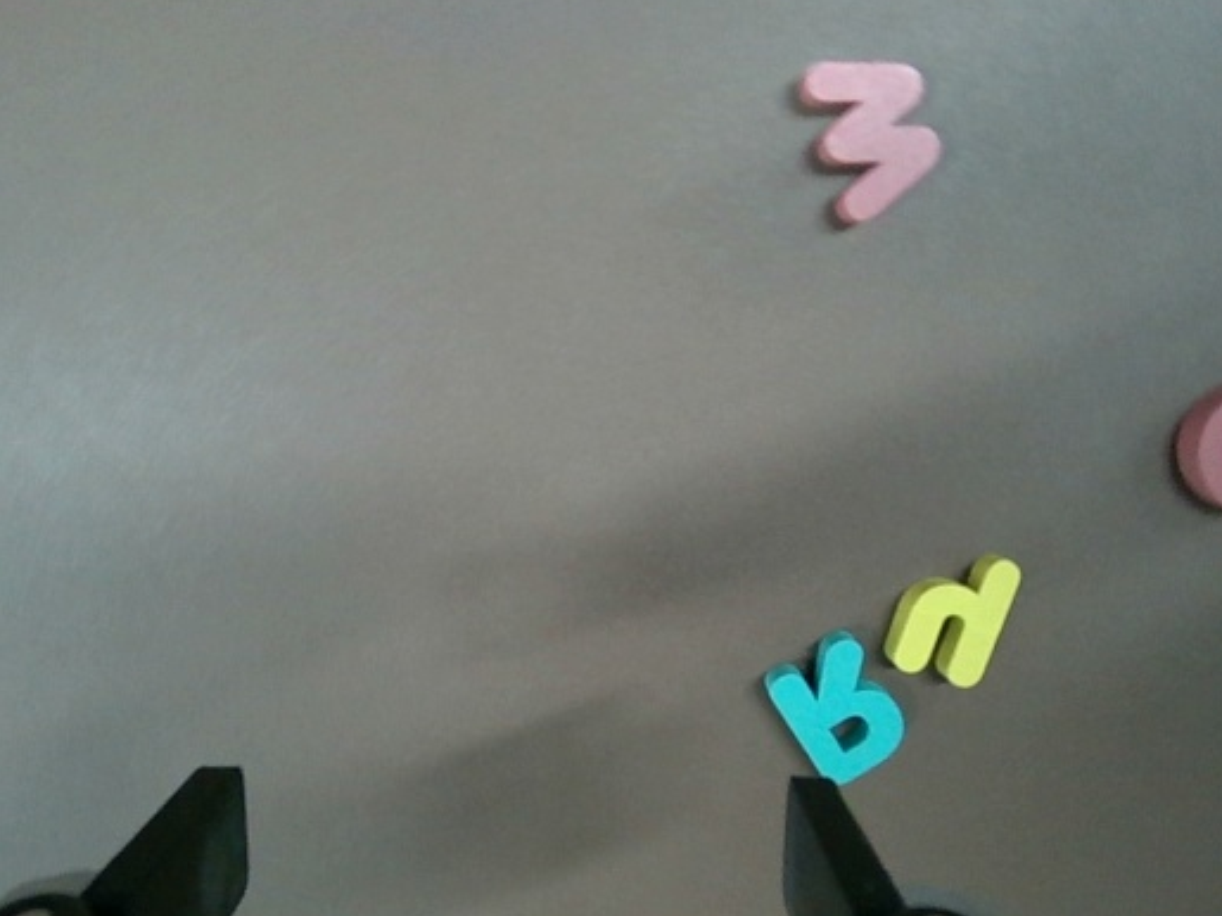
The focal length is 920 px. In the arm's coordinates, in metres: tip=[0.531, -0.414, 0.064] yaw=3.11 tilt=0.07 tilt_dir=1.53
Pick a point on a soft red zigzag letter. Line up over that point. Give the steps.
Soft red zigzag letter: pixel (881, 93)
Spot straight below the gripper: (534, 672)
Error right in the image ≈ 0.081 m
Error up in the image ≈ 0.138 m
Image right, in the arm's axes = (cos(yaw), sin(yaw)) = (cos(3.11), sin(3.11)) = (-1.000, 0.032)
Image up, in the arm's axes = (-sin(yaw), cos(yaw)) = (-0.032, -1.000)
Move = error right × image right + error up × image up = 0.081 × (-1.000, 0.032) + 0.138 × (-0.032, -1.000) = (-0.085, -0.135) m
Goal = tip + move = (0.531, -0.414) + (-0.085, -0.135) = (0.446, -0.549) m
Distance to move = √((-0.085)² + (-0.135)²) = 0.160 m
Lined up before the move (within 0.02 m)? 0.160 ≥ 0.02, so no
